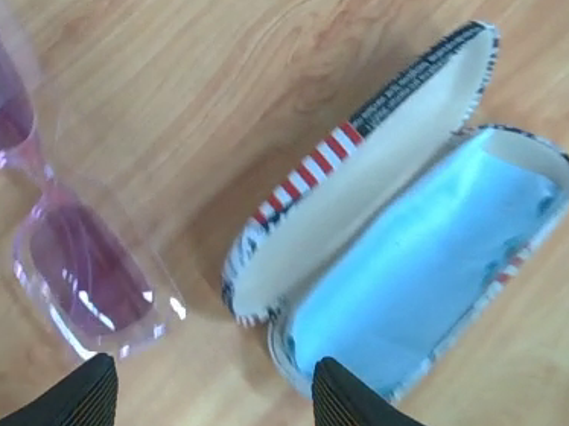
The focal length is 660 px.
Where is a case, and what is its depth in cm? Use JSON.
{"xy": [384, 244], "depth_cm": 28.2}
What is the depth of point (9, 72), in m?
0.221
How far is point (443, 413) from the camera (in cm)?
31.4
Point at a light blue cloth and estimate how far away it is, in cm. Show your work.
Pixel: (379, 309)
Edges: (368, 225), (467, 311)
Size in pixels = sqrt((467 - 368)**2 + (311 - 225)**2) = 131 px
True size ~ 5.4 cm
Distance = focal length * true size / size in pixels = 660 * 5.4 / 131 = 27.2 cm
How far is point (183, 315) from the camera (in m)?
0.271
